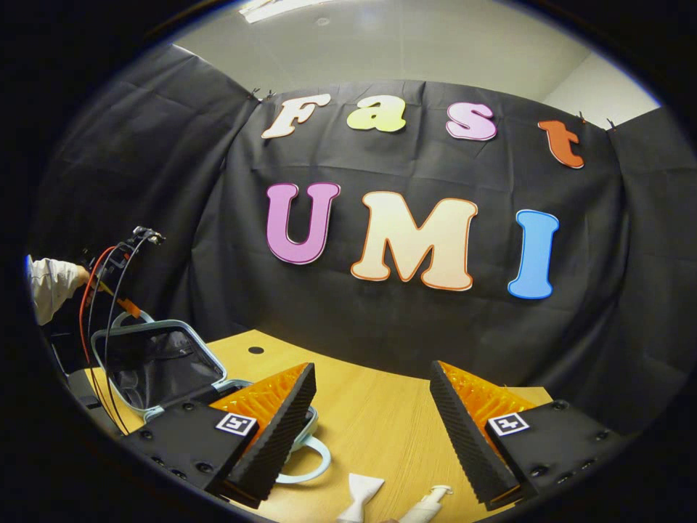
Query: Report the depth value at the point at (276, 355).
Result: Judging by eye, the point at (276, 355) is 73.3 centimetres from the camera.
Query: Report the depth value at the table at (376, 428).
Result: Judging by eye, the table at (376, 428) is 40.0 centimetres from the camera.
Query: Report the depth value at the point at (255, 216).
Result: Judging by eye, the point at (255, 216) is 91.7 centimetres from the camera.
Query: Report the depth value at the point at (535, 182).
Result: Judging by eye, the point at (535, 182) is 57.5 centimetres from the camera.
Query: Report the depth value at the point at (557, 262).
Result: Judging by eye, the point at (557, 262) is 52.5 centimetres from the camera.
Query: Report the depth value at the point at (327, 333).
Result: Judging by eye, the point at (327, 333) is 79.3 centimetres from the camera.
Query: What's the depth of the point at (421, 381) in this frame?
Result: The point at (421, 381) is at a depth of 62.7 centimetres.
